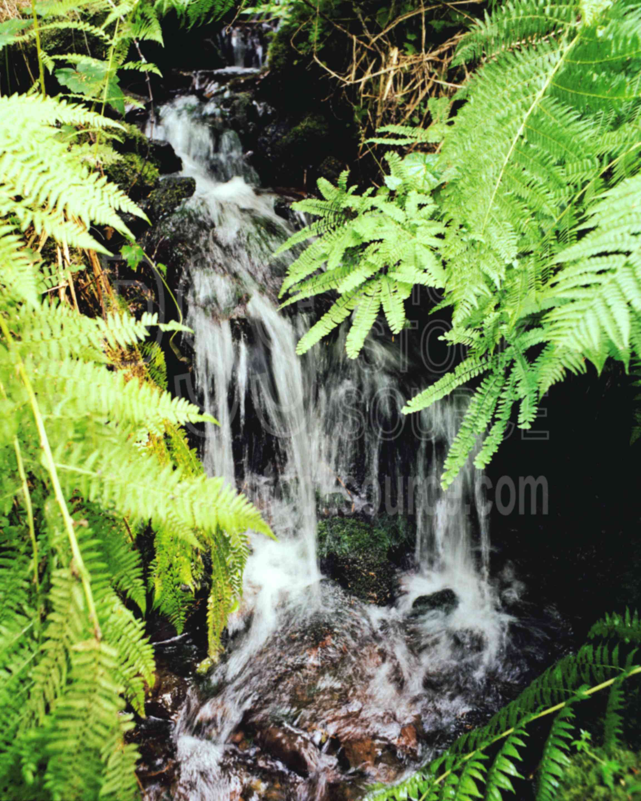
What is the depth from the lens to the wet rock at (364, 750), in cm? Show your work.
Opposite edges: (343, 749), (382, 749)
Physical size across the line of sight ≈ 21.8 cm
Size in pixels = 382 - 343 = 39 px
Focal length ≈ 430 px
Depth = focal length · physical size / size in pixels = 430 · 21.8 / 39 = 240.4 cm
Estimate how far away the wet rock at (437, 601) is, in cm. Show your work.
Opposite edges: (411, 612), (457, 598)
Physical size across the line of sight ≈ 37.5 cm
Size in pixels = √((457 - 411)² + (612 - 598)²) = 48 px
Depth = focal length · physical size / size in pixels = 430 · 37.5 / 48 = 335.9 cm
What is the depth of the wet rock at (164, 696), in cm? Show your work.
Opposite edges: (165, 667), (149, 717)
Physical size across the line of sight ≈ 32.1 cm
Size in pixels = √((165 - 149)² + (717 - 667)²) = 52 px
Depth = focal length · physical size / size in pixels = 430 · 32.1 / 52 = 265.4 cm
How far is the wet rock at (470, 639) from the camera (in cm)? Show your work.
Opposite edges: (453, 641), (484, 641)
Physical size across the line of sight ≈ 22.3 cm
Size in pixels = 484 - 453 = 31 px
Depth = focal length · physical size / size in pixels = 430 · 22.3 / 31 = 309.3 cm
